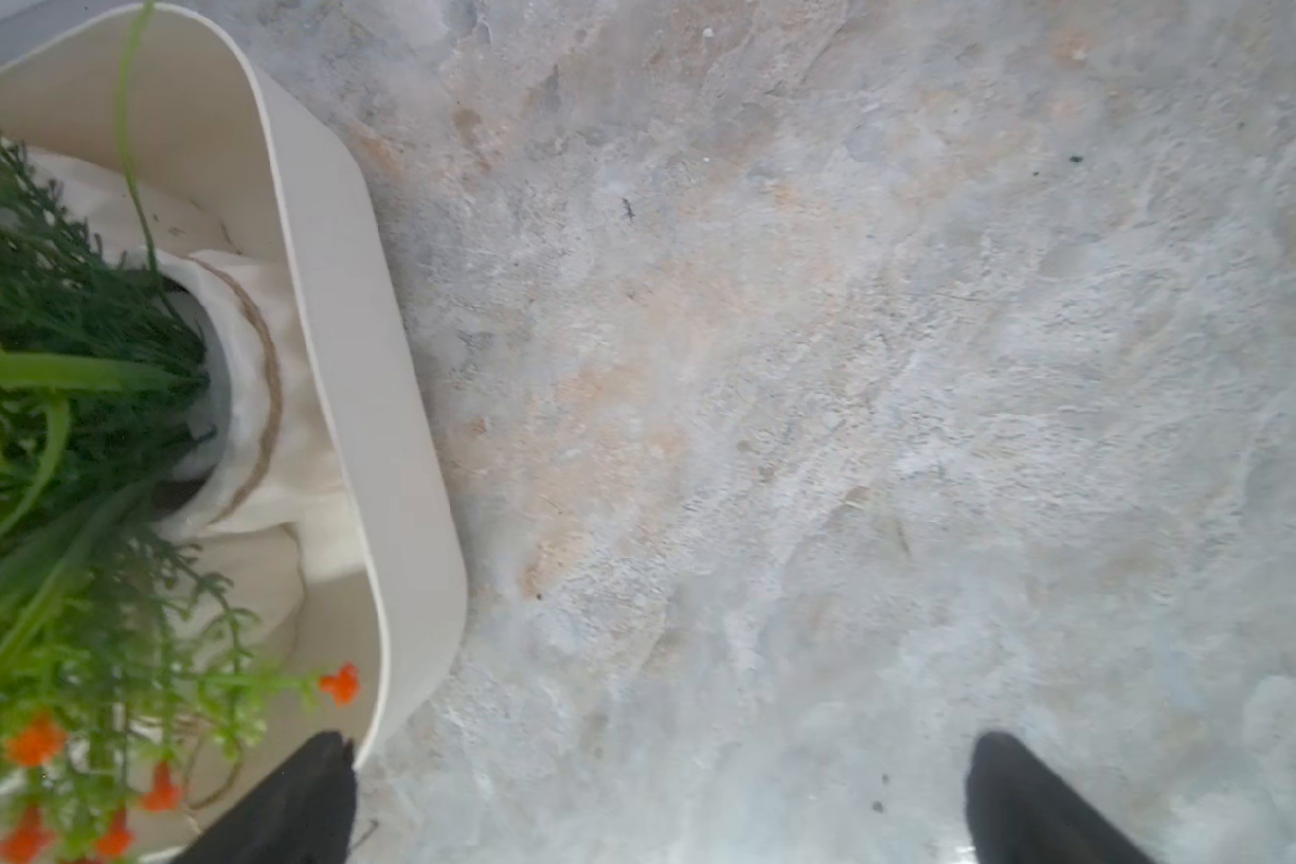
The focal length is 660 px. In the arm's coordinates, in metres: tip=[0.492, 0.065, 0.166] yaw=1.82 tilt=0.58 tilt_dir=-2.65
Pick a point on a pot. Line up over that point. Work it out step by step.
Pot: pixel (244, 368)
Where the gripper would land: (739, 581)
Offset right in the image ≈ -0.142 m
Offset up in the image ≈ 0.066 m
Image right, in the arm's axes = (cos(yaw), sin(yaw)) = (cos(1.82), sin(1.82)) = (-0.247, 0.969)
Image up, in the arm's axes = (-sin(yaw), cos(yaw)) = (-0.969, -0.247)
Move = offset right × image right + offset up × image up = -0.142 × (-0.247, 0.969) + 0.066 × (-0.969, -0.247) = (-0.029, -0.154) m
New position = tip + move = (0.492, 0.065) + (-0.029, -0.154) = (0.463, -0.089) m
Length of the move = √((-0.029)² + (-0.154)²) = 0.157 m
Lined up to begin with (within 0.02 m)? 0.157 ≥ 0.02, so no
